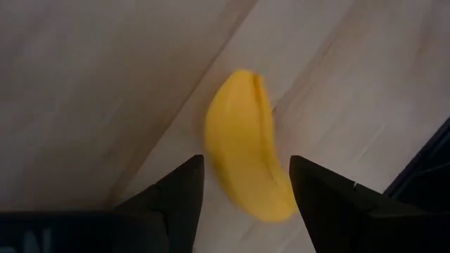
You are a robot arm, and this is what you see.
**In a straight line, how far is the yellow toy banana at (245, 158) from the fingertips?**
0.005 metres

